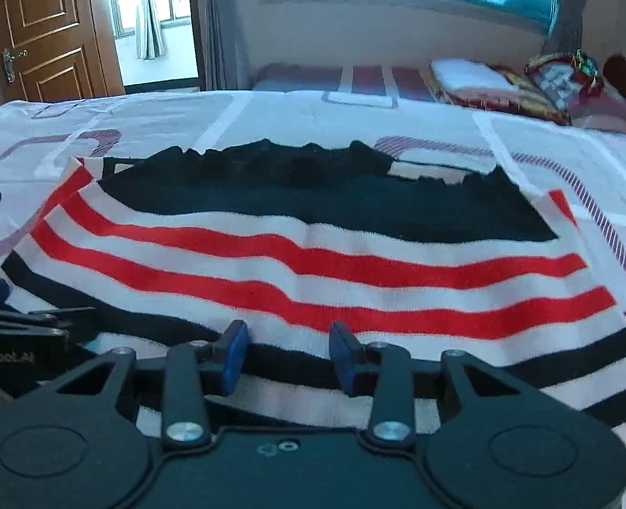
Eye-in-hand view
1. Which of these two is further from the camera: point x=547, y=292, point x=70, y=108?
point x=70, y=108
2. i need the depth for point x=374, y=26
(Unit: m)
1.543 m
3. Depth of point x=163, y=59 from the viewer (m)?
2.945 m
